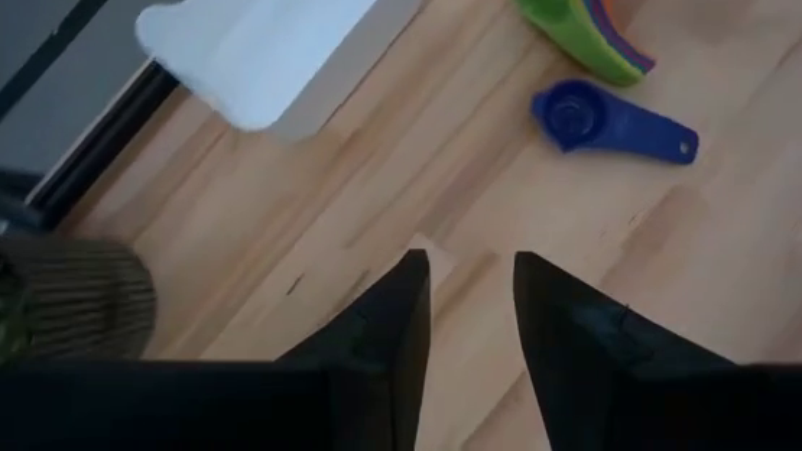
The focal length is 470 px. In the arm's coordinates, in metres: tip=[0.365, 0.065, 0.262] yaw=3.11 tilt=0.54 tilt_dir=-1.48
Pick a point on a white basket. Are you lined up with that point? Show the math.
White basket: at (270, 44)
Where the gripper would land: (475, 281)
Gap right in the image ≈ -0.177 m
Gap up in the image ≈ 0.205 m
Image right, in the arm's axes = (cos(yaw), sin(yaw)) = (cos(3.11), sin(3.11)) = (-1.000, 0.032)
Image up, in the arm's axes = (-sin(yaw), cos(yaw)) = (-0.032, -1.000)
Move = gap right · image right + gap up · image up = -0.177 · (-1.000, 0.032) + 0.205 · (-0.032, -1.000) = (0.170, -0.211) m
New position = tip + move = (0.365, 0.065) + (0.170, -0.211) = (0.535, -0.146) m
Distance to move = √(0.170² + (-0.211)²) = 0.271 m
Lined up (within 0.02 m)? 0.271 ≥ 0.02, so no
